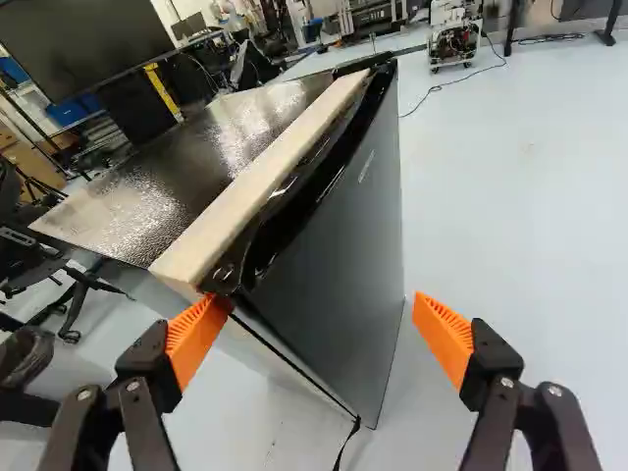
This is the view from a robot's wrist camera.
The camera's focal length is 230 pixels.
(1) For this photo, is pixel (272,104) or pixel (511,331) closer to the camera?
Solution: pixel (272,104)
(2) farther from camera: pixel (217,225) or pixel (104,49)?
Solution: pixel (104,49)
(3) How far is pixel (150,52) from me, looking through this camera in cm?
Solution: 252.8 cm
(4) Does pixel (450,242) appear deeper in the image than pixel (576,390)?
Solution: yes
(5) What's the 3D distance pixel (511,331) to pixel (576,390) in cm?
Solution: 20.3 cm
